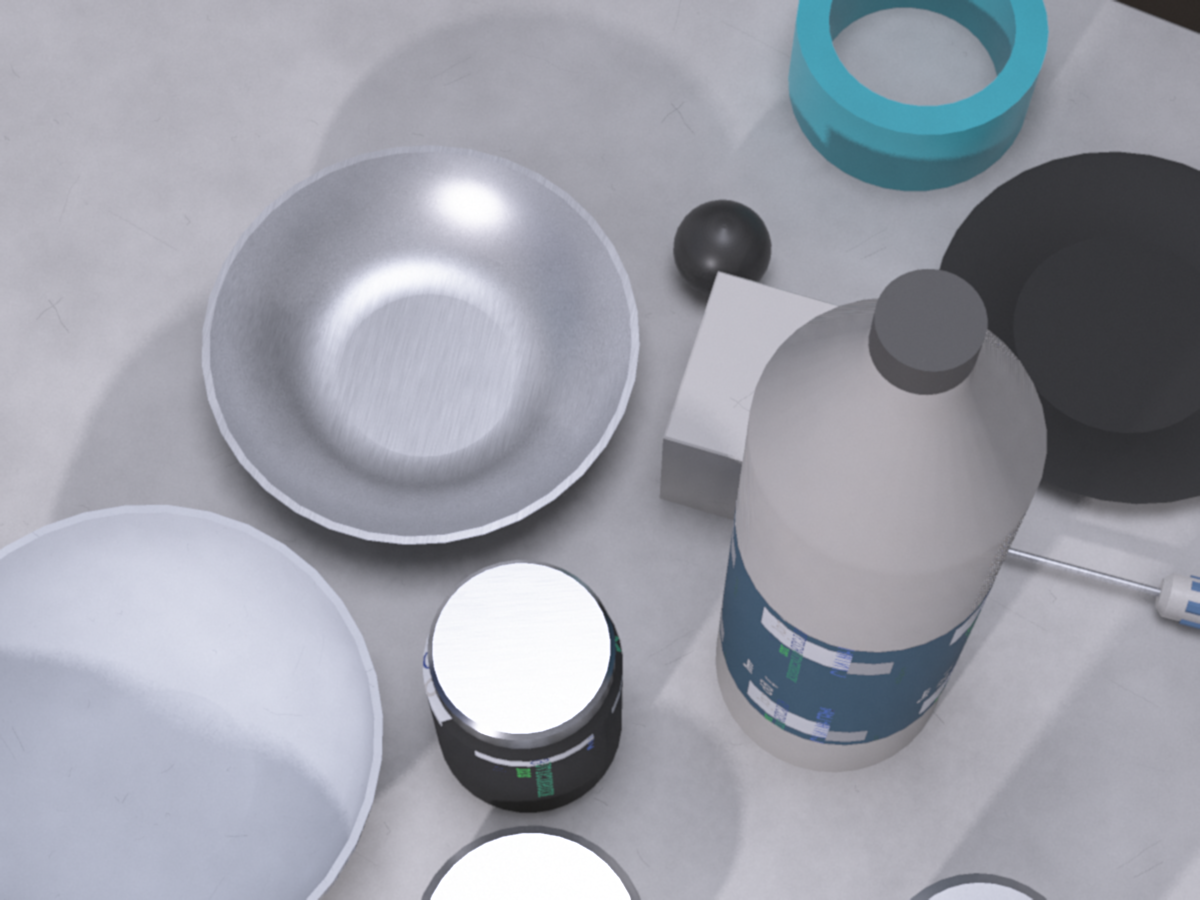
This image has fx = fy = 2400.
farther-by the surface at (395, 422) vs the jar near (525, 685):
6 inches
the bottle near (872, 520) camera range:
27 inches
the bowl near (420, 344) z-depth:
38 inches
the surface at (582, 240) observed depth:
38 inches
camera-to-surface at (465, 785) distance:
35 inches
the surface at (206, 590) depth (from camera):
36 inches
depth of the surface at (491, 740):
32 inches
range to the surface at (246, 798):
35 inches
